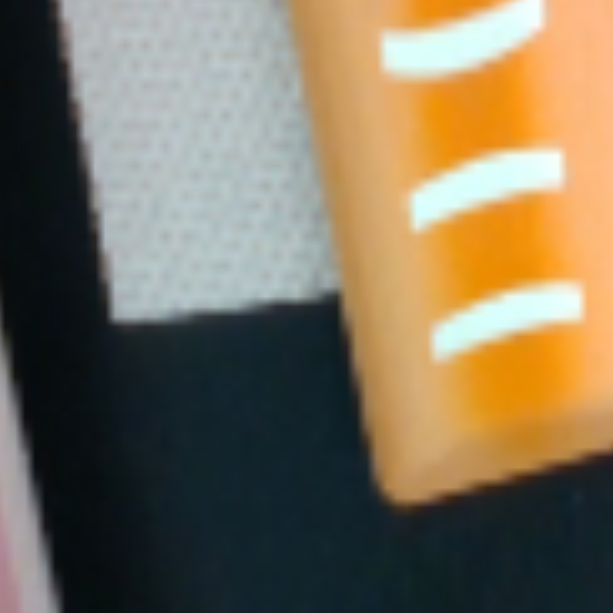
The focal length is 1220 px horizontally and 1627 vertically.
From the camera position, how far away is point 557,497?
215mm

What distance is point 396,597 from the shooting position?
0.733 ft

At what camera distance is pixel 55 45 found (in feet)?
0.656

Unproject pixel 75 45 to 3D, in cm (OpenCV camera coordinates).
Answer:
(-3.6, -3.1, 20.0)

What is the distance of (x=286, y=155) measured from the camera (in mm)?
202

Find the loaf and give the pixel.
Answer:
(477, 95)

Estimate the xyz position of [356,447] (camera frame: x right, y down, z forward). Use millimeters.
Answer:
(9, 19, 215)

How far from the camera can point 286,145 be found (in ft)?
0.660

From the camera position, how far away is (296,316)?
210 mm

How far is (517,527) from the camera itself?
0.217 metres

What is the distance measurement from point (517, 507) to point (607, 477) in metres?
0.016

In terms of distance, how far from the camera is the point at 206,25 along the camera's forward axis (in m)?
0.197
